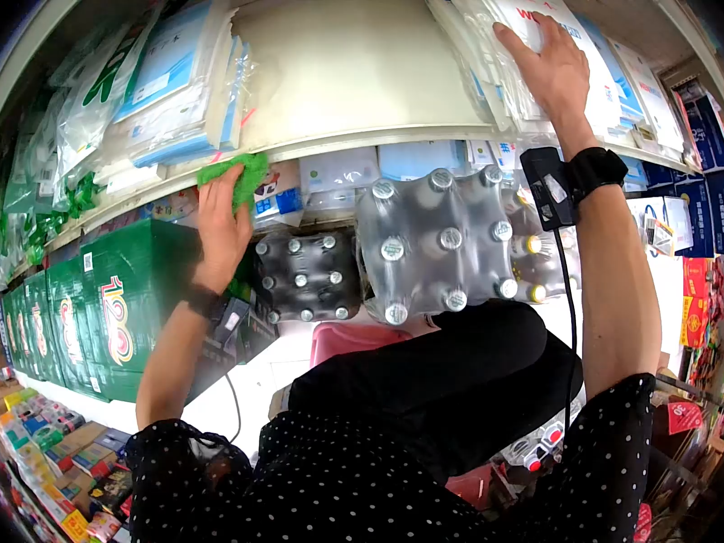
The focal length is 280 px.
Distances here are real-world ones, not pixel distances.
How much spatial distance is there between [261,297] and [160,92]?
1.892 ft

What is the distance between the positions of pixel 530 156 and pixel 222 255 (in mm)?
347

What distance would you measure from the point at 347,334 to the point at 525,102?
27.55 inches

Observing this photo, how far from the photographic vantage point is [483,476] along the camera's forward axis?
56.6 centimetres

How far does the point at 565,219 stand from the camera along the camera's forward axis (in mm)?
175

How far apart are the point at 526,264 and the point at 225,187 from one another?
0.44 metres

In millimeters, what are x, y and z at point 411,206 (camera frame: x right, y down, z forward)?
(70, -94, 390)

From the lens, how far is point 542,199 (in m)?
0.19

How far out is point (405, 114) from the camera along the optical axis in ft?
1.11

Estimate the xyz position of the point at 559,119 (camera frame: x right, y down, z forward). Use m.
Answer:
(0.179, -0.140, 0.179)

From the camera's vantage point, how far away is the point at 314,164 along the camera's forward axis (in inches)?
23.36

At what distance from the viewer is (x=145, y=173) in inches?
11.34

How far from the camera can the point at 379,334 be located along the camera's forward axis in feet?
2.60

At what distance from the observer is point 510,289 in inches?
12.32

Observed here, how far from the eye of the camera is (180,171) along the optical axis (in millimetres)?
324

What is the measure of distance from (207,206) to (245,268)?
349 mm

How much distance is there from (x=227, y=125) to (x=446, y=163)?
20.18 inches

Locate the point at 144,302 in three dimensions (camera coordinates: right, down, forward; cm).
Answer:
(-30.9, 4.3, 30.6)
